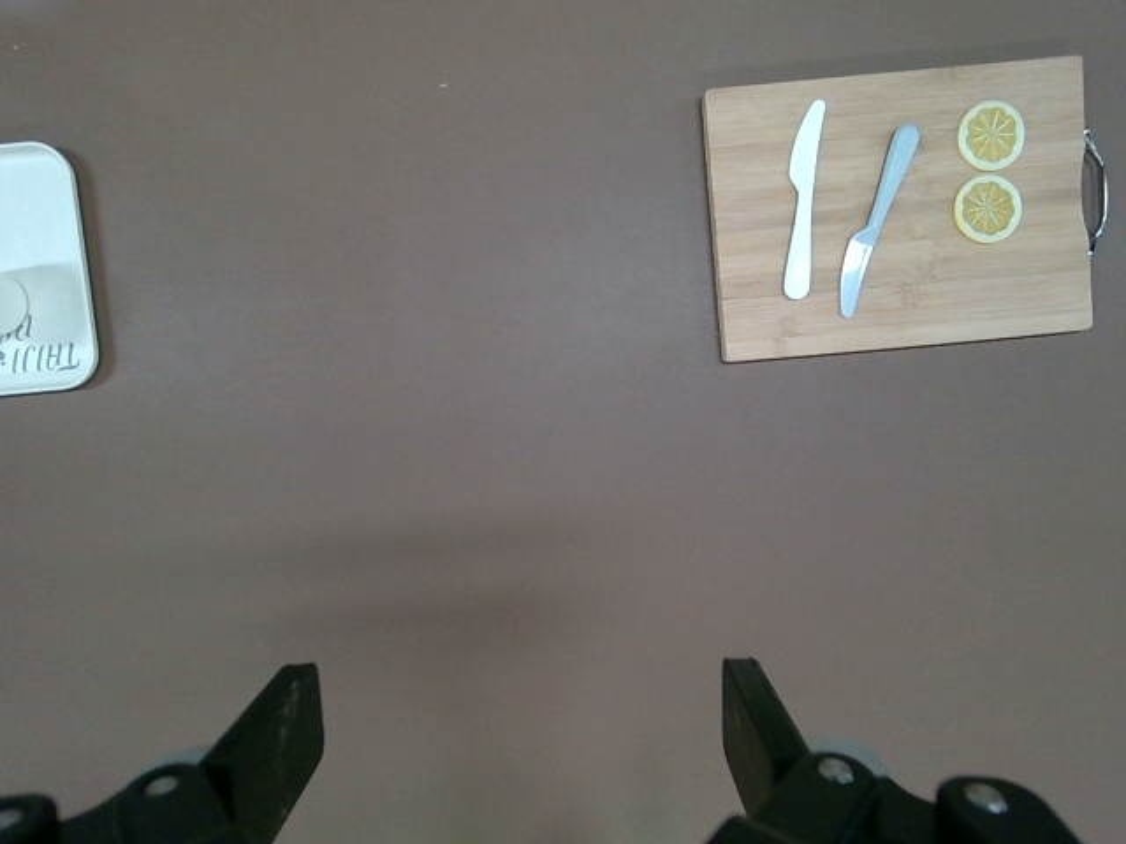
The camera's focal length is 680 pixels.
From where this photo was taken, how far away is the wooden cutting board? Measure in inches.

23.5 in

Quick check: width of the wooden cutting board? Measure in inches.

12.7 in

